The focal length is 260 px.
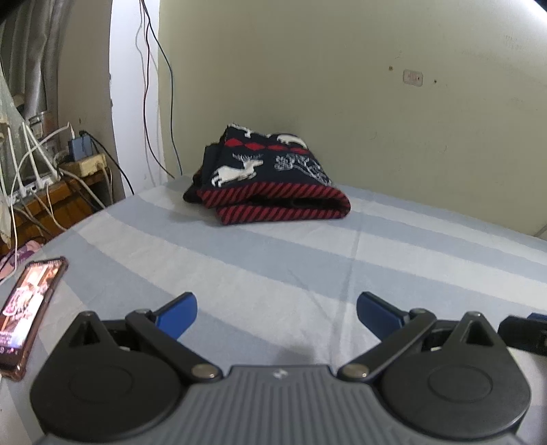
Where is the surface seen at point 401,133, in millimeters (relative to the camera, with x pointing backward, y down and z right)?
(-400, -179, 222)

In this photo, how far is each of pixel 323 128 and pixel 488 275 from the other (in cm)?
36.7

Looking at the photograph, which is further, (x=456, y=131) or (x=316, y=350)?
(x=456, y=131)

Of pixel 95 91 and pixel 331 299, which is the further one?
pixel 95 91

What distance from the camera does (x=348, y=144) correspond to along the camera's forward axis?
1.457 ft

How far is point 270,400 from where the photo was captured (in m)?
0.049

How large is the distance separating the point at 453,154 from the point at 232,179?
397mm

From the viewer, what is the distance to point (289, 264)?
246 millimetres

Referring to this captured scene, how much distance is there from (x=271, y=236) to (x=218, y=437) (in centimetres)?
25.4

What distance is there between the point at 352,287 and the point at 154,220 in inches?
10.12

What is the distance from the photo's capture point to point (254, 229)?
29.9cm

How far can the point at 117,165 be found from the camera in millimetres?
479

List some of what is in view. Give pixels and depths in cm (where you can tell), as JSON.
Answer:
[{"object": "folded sweater", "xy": [270, 175], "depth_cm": 30.3}, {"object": "phone", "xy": [29, 308]}, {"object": "bed sheet", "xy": [274, 260], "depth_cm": 25.0}]

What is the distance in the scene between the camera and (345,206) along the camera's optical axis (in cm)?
31.8

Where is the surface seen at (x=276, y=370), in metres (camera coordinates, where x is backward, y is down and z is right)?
(-0.060, 0.036, -0.001)

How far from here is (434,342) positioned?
3.14 inches

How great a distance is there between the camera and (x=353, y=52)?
358 mm

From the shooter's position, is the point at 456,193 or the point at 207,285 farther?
the point at 456,193
